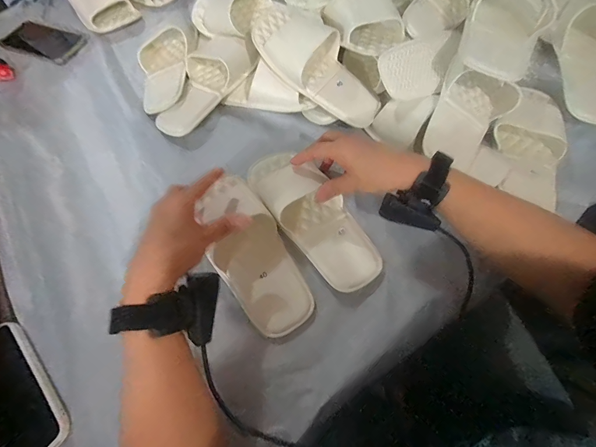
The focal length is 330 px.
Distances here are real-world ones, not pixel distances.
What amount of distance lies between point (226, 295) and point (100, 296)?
16.8 cm

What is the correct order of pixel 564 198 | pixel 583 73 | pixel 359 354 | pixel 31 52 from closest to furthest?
pixel 359 354 < pixel 564 198 < pixel 583 73 < pixel 31 52

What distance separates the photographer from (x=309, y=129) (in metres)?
0.516

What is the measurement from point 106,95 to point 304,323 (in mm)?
520

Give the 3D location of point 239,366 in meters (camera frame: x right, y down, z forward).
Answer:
(-0.066, 0.165, 0.388)

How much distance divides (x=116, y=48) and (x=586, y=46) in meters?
0.820

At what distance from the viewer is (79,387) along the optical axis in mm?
393

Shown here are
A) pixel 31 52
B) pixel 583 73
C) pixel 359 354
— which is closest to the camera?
pixel 359 354

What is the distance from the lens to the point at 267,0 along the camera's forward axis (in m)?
0.557

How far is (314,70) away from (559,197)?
39.4 cm

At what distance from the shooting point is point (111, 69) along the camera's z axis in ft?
1.994

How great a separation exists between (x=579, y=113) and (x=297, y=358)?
541 millimetres

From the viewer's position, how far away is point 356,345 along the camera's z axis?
0.384m

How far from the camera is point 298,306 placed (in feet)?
1.304

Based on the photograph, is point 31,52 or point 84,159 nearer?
point 84,159

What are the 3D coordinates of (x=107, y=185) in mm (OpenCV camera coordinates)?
(-285, -58, 512)

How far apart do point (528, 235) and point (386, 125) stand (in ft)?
0.798

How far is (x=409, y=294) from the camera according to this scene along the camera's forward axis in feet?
1.288

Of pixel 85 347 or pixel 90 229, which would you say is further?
pixel 90 229

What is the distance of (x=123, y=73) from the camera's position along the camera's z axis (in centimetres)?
60.0

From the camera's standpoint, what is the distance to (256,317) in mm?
395

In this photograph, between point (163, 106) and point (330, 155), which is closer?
point (330, 155)

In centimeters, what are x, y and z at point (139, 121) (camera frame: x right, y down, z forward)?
(-25.9, -16.8, 55.2)
